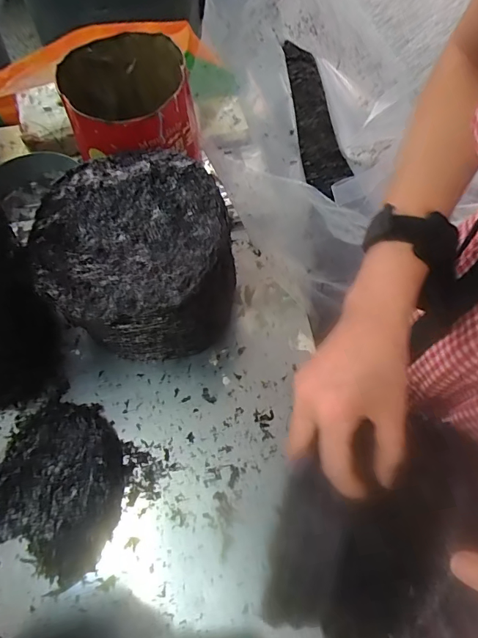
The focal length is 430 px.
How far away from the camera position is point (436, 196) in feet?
0.992

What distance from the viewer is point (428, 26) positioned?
197.5 cm

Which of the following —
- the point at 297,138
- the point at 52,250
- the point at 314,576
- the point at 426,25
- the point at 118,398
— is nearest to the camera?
the point at 314,576

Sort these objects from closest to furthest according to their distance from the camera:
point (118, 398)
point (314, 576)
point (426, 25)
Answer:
point (314, 576) → point (118, 398) → point (426, 25)

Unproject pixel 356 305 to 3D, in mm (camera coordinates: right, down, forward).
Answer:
(86, -10, 312)

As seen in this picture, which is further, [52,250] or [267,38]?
[267,38]

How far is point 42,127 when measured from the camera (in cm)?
64.1

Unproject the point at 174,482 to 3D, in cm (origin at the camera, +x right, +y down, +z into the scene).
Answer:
(-7.3, 18.4, 48.1)

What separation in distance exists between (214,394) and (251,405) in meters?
0.048

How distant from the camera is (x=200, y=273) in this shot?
1.350 ft

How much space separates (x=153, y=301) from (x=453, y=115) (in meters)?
0.282

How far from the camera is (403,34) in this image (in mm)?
1955

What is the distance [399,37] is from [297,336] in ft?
6.593

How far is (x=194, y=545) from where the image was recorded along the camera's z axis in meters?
0.451

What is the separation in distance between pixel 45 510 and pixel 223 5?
842 mm

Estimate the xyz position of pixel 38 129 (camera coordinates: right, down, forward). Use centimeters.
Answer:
(-30.0, -28.4, 63.8)

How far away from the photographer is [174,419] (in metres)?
0.511

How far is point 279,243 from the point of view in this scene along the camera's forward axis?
520mm

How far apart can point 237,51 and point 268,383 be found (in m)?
0.613

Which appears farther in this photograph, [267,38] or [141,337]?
[267,38]

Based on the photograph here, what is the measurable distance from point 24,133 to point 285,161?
15.93 inches

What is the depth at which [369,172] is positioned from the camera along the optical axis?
376mm
